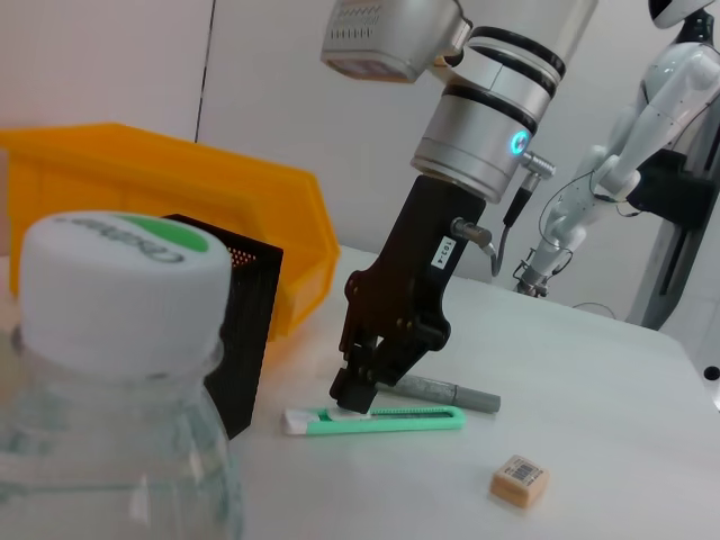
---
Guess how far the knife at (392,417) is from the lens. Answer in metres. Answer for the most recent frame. Close to 0.428 metres.
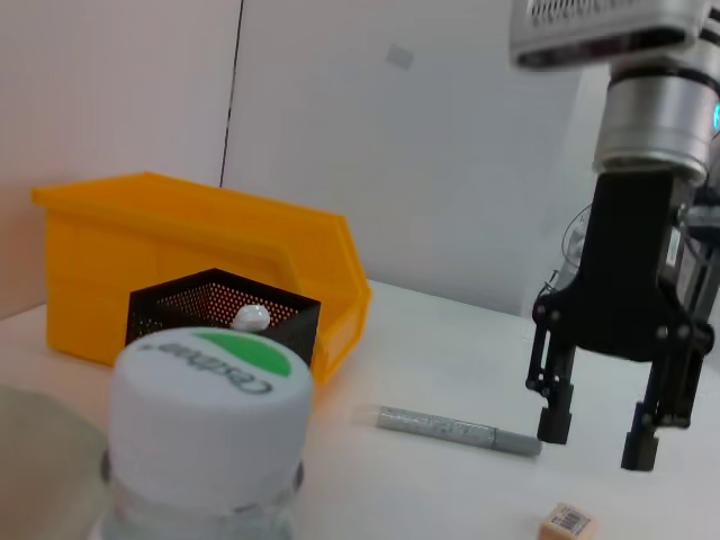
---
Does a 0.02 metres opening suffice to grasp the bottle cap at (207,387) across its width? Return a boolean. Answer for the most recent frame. False
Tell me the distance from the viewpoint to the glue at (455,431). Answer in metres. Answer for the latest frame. 0.469 metres.
